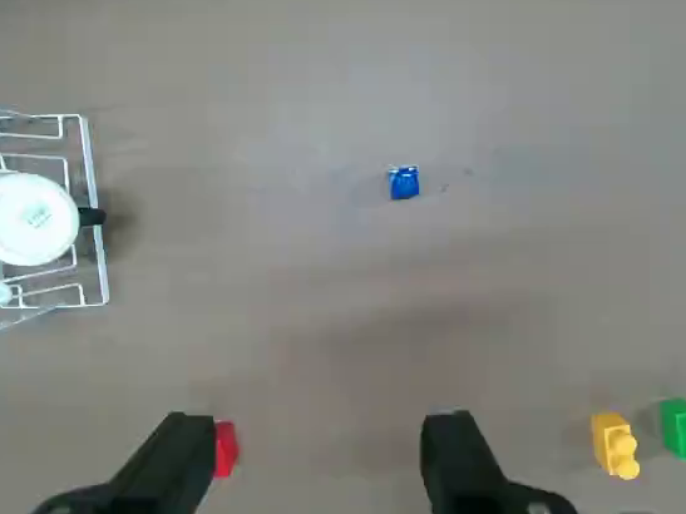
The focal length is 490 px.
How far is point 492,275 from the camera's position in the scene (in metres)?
0.585

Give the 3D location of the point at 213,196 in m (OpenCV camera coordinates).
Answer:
(-0.155, -0.073, 0.587)

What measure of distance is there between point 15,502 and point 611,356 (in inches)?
31.86

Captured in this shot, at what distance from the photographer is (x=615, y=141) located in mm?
559

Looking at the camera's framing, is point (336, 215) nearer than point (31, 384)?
Yes

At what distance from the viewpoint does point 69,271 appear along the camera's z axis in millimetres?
606

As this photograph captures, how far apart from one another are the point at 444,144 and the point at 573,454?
0.431 metres

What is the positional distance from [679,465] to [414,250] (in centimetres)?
45.2

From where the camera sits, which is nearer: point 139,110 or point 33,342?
point 139,110

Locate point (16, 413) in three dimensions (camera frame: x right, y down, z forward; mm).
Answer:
(-429, 206, 635)

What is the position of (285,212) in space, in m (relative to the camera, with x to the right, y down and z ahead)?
(-0.069, -0.053, 0.585)

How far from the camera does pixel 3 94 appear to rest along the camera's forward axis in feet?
1.909

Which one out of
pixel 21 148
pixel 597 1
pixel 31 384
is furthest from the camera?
pixel 31 384

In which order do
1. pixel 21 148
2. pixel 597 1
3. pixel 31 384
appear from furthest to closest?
pixel 31 384 > pixel 21 148 > pixel 597 1

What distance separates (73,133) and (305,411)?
1.450 ft

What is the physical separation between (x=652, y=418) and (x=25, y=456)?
82.4cm

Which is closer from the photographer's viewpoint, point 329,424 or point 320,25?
point 320,25

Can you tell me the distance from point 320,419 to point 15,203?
1.353 feet

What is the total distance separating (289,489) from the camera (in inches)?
24.99

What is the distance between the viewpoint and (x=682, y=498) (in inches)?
24.39

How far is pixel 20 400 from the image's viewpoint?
24.92 inches

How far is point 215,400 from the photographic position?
622 millimetres

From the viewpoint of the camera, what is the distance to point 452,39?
1.808 feet
